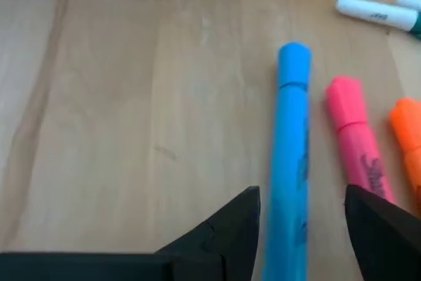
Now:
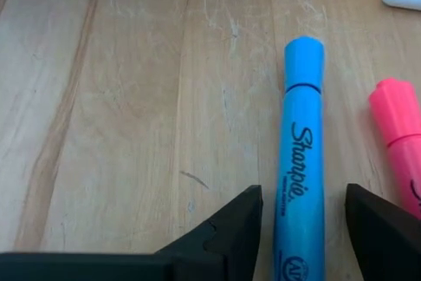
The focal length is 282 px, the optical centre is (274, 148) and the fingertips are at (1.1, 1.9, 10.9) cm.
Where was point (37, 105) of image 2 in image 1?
[14, 83]
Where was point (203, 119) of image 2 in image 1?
[175, 101]
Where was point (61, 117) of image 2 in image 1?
[40, 94]
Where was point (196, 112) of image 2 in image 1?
[169, 95]
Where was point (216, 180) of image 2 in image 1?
[187, 153]
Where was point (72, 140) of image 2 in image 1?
[51, 116]
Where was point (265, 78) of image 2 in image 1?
[233, 70]
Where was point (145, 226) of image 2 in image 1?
[124, 195]
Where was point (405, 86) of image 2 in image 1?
[355, 83]
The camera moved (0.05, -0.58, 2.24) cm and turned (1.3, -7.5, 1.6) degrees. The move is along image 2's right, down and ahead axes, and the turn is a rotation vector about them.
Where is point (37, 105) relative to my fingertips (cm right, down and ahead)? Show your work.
In image 1: (14, 83)
Lens distortion: small
With the camera's turn undone = (14, 83) rotated by (-1.3, 7.5, -1.6) degrees = (75, 102)
Shift in x = 75 - 37 = 38 px
Pixels from centre = 75 - 274 = -199 px
Depth = (focal length * move right - pixels from centre * move ahead) / shift = (282 * 0.05 - (-199) * 2.24) / 38 = (14.1 - (-445.76)) / 38 = 459.86 / 38 = 12.1 cm
Right of the camera = (x - centre x) * depth / focal length = (37 - 274) * 12.1 / 282 = -10.2 cm
Down from the camera = (y - centre y) * depth / focal length = (105 - 148) * 12.1 / 282 = -1.8 cm
Offset = (right, down, depth) - fingertips = (-10.2, -1.8, 12.1) - (1.1, 1.9, 10.9) = (-11.3, -3.7, 1.2) cm
Is that point where the fingertips would close? no
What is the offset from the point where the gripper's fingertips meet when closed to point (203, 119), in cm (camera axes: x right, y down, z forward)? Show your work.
In image 1: (175, 101)
Lens distortion: small
With the camera's turn undone = (175, 101) rotated by (-1.3, 7.5, -1.6) degrees = (214, 111)
Shift in x = 214 - 203 = 11 px
Pixels from centre = 214 - 274 = -60 px
Depth = (focal length * move right - pixels from centre * move ahead) / shift = (282 * 0.05 - (-60) * 2.24) / 11 = (14.1 - (-134.4)) / 11 = 148.5 / 11 = 13.5 cm
Right of the camera = (x - centre x) * depth / focal length = (203 - 274) * 13.5 / 282 = -3.4 cm
Down from the camera = (y - centre y) * depth / focal length = (119 - 148) * 13.5 / 282 = -1.4 cm
Offset = (right, down, depth) - fingertips = (-3.4, -1.4, 13.5) - (1.1, 1.9, 10.9) = (-4.5, -3.3, 2.6) cm
Is that point where the fingertips would close? no
